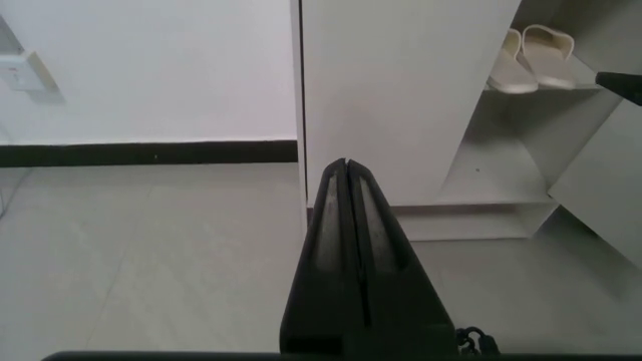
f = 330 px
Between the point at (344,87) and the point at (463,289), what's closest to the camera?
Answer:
point at (344,87)
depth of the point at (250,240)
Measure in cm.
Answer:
76.5
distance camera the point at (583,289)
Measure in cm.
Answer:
71.5
